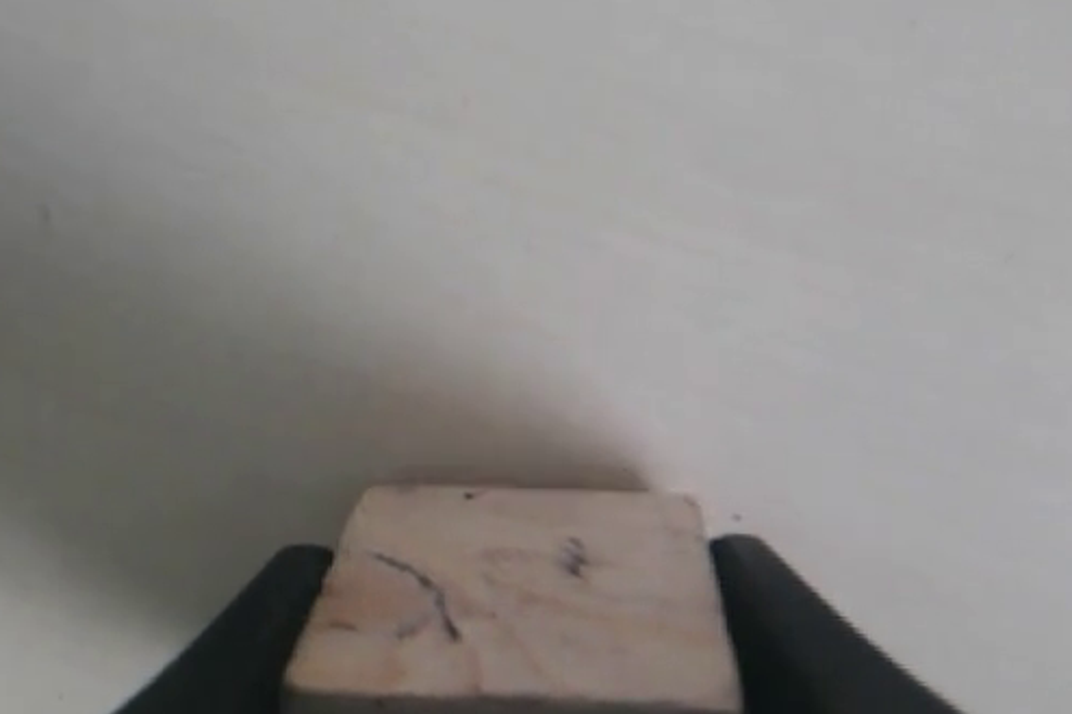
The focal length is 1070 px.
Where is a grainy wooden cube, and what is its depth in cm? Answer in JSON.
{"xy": [513, 702], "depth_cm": 8.5}
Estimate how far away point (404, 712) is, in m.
0.09
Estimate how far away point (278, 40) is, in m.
0.12
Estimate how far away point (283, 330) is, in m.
0.13
